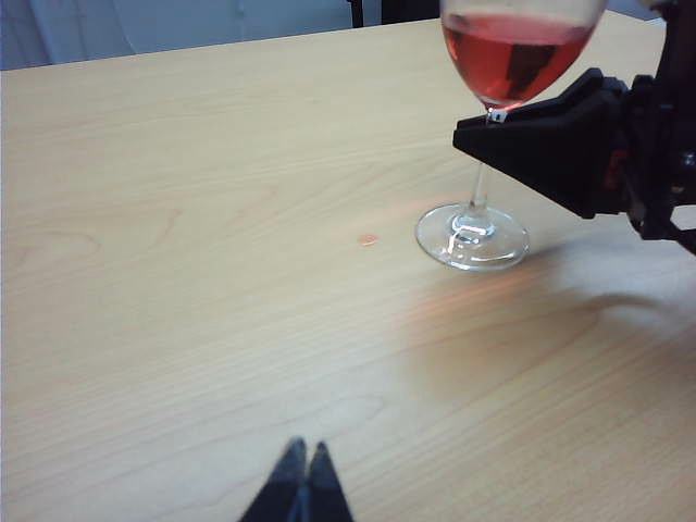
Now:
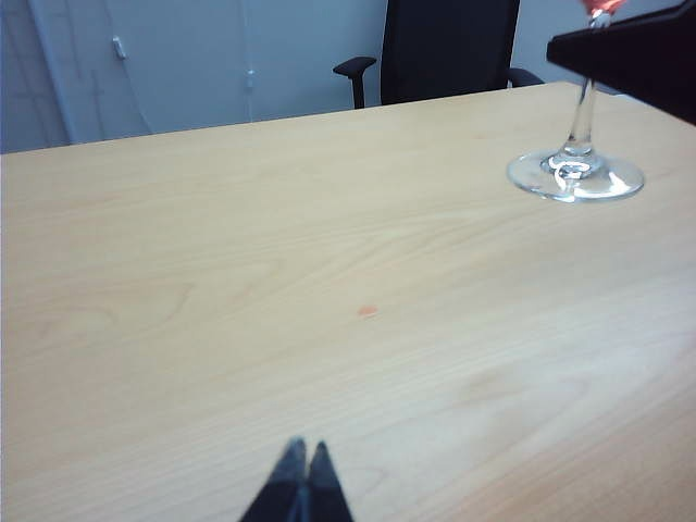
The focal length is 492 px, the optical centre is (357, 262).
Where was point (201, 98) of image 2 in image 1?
[188, 19]
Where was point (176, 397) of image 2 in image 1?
[165, 325]
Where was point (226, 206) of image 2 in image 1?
[215, 128]
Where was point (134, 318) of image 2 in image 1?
[118, 244]
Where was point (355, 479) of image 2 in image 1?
[353, 407]
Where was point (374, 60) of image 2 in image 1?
out of view
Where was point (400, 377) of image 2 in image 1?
[401, 307]
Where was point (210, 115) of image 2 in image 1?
[198, 39]
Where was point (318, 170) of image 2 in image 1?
[313, 91]
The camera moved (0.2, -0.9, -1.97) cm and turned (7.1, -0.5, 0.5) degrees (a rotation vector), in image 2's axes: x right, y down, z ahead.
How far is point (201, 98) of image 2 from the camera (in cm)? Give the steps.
Same point in image 1: (188, 19)
Lens distortion: small
Without the rotation = (188, 19) rotated by (-7.1, 0.5, -0.5) degrees = (199, 93)
Disparity in y = 93 − 98 = -5 px, too small to triangulate
Estimated depth ≈ 173.0 cm
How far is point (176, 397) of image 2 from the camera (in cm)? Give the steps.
Same point in image 1: (165, 325)
Lens distortion: small
Without the rotation = (165, 325) rotated by (-7.1, 0.5, -0.5) degrees = (166, 390)
Disparity in x = 166 − 176 = -10 px
Pixels from centre = 166 − 357 = -191 px
Depth = (focal length × move right − pixels from centre × move ahead) ÷ disparity = (492 × 0.2 − (-191) × (-1.97)) ÷ (-10) = (98.4 − 376.27) ÷ (-10) = -277.87 ÷ (-10) = 27.8 cm
